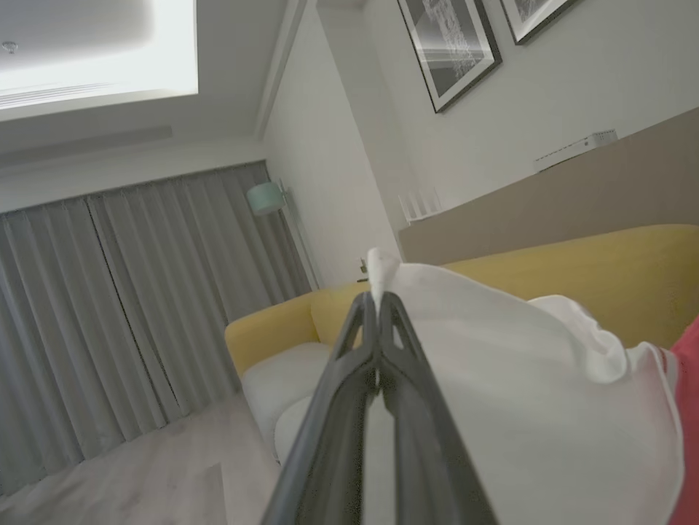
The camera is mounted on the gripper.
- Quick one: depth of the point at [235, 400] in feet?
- 9.9 feet
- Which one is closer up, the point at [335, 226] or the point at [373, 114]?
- the point at [373, 114]
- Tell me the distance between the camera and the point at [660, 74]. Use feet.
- 2.9 feet
